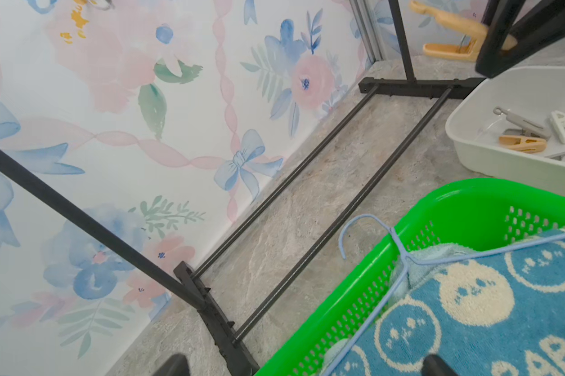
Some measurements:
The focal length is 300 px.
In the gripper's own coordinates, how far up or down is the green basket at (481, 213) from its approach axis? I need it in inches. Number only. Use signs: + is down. 2.7
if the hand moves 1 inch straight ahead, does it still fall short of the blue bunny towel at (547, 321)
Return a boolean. true
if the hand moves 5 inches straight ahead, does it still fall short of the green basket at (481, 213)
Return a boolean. true
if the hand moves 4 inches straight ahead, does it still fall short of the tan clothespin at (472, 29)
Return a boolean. true
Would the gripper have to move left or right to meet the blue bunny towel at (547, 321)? right
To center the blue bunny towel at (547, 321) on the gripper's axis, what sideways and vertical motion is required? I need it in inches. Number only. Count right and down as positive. [6.1, 2.8]
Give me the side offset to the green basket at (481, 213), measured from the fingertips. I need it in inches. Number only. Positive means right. 6.9
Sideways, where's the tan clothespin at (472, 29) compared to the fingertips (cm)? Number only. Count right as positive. 10.6
